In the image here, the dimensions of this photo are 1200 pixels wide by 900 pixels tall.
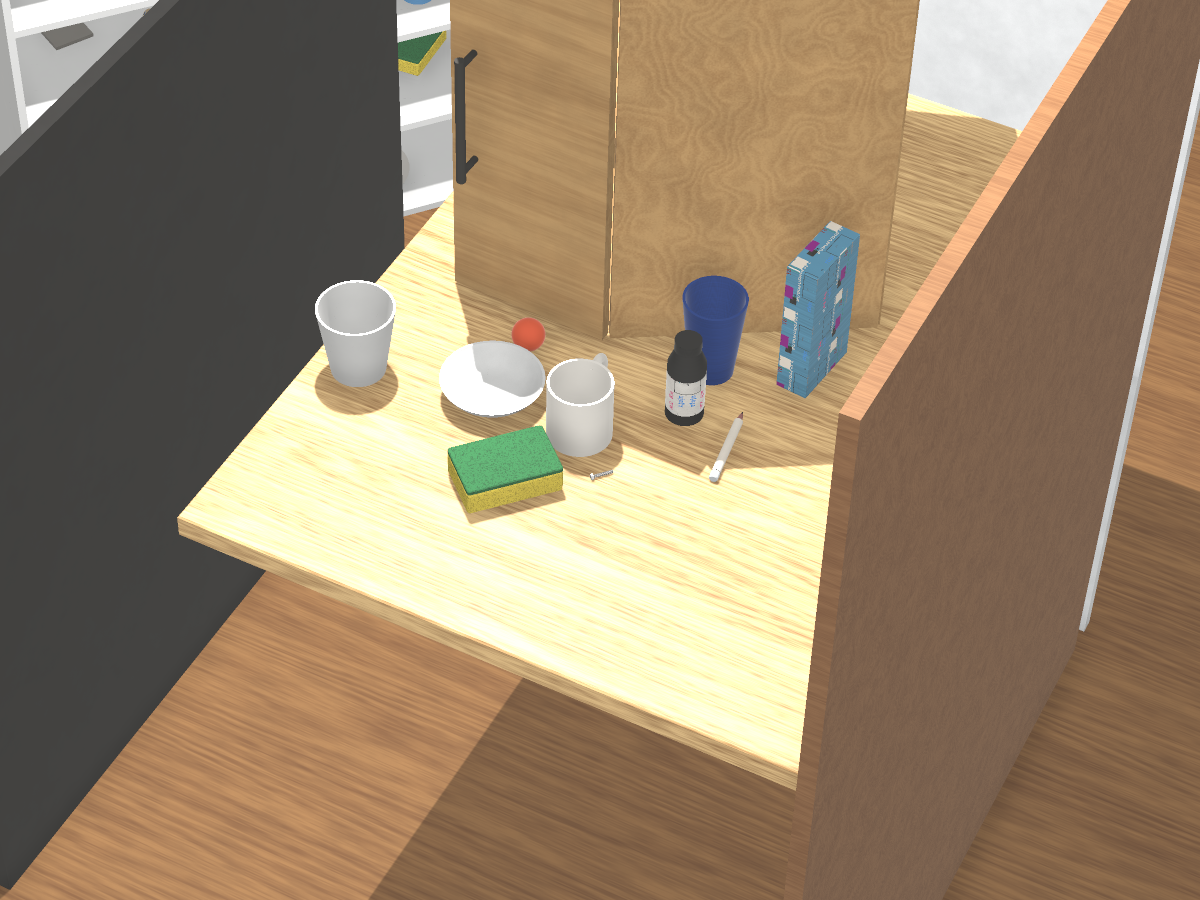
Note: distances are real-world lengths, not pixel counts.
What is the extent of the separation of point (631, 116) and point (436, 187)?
1736 millimetres

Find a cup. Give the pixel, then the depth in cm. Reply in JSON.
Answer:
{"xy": [716, 322], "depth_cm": 318.7}

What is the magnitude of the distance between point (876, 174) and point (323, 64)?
0.944 metres

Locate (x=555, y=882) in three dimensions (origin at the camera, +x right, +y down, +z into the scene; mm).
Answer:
(-58, 563, 3868)

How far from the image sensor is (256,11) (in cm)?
360.8

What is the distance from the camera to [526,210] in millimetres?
3237

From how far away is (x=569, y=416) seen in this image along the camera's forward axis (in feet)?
10.328

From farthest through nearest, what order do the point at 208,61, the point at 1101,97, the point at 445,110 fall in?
the point at 445,110 > the point at 208,61 > the point at 1101,97

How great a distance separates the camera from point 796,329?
10.490ft

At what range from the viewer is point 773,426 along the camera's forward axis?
3.228 meters

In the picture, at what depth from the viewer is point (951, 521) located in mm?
3033

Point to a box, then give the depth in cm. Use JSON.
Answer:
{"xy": [817, 309], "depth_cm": 317.0}

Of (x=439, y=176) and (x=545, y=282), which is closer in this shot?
(x=545, y=282)

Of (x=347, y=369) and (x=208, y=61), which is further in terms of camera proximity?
(x=208, y=61)

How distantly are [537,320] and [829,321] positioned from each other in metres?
0.326

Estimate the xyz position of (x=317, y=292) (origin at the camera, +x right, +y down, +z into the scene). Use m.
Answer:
(-0.386, -0.215, 4.058)

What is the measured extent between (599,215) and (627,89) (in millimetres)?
173

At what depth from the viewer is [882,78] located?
308.1cm

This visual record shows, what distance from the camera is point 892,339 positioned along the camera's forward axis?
8.491ft
